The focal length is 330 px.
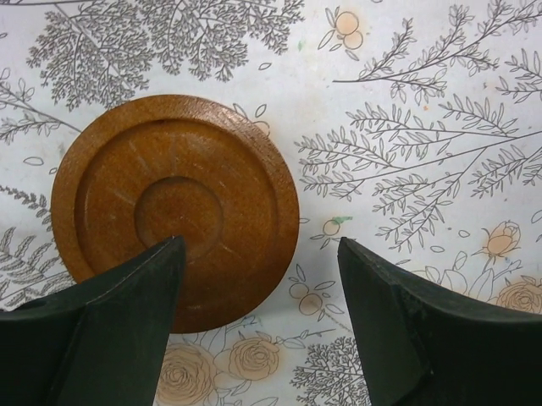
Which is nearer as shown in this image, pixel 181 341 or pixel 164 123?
pixel 164 123

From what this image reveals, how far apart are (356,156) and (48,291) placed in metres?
0.16

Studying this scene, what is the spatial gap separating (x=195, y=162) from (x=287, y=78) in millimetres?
56

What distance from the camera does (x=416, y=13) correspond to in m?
0.15

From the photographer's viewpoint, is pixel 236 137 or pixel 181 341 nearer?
pixel 236 137

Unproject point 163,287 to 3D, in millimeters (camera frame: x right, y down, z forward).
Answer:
(-37, 30, 122)

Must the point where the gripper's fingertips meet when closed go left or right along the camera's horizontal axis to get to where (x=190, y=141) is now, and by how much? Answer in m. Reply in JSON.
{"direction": "left", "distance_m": 0.030}

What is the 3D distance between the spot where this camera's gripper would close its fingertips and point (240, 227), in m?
0.01

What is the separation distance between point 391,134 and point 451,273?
8.0 cm

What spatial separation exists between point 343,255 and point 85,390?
0.11 metres

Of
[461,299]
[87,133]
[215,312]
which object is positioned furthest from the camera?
[215,312]

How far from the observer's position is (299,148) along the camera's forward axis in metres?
0.16

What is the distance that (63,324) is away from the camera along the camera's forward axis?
62 millimetres

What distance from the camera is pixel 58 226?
14.4cm

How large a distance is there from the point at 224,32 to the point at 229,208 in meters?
0.08

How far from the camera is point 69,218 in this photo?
144mm

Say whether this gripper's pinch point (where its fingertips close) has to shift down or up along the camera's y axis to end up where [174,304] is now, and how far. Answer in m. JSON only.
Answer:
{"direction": "down", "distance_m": 0.023}

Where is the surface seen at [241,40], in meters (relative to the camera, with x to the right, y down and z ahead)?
(-0.010, -0.073, 0.145)

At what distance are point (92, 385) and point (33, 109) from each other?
128 mm

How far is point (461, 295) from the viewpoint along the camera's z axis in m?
0.09

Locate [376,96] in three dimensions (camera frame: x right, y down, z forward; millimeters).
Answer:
(52, -51, 153)

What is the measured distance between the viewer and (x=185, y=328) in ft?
0.52

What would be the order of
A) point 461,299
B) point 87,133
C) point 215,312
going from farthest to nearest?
point 215,312, point 87,133, point 461,299

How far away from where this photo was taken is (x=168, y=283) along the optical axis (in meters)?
0.13

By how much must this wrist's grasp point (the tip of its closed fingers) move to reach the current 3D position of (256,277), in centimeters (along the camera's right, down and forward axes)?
(-0.2, 1.6, 0.6)

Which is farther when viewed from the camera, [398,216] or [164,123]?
[398,216]

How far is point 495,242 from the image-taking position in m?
0.17
